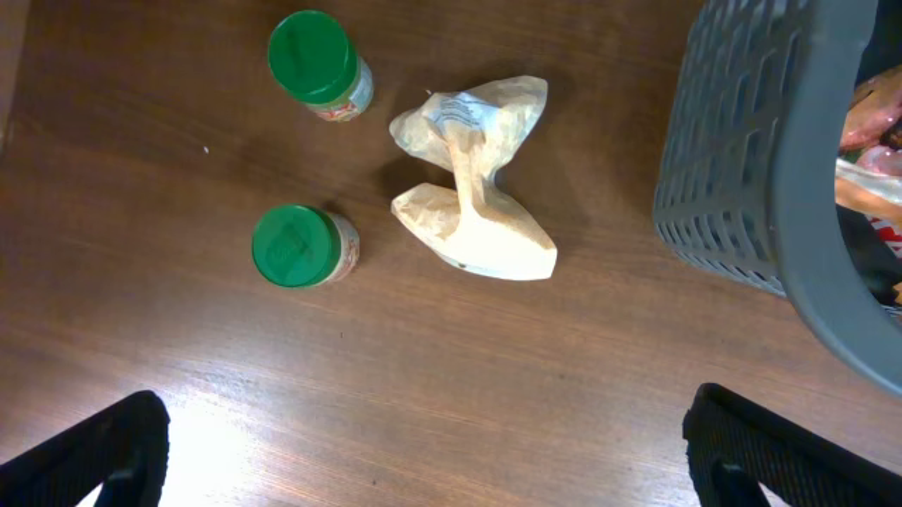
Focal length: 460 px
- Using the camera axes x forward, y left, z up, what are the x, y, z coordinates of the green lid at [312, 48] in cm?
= (35.3, 10.9, 16.0)
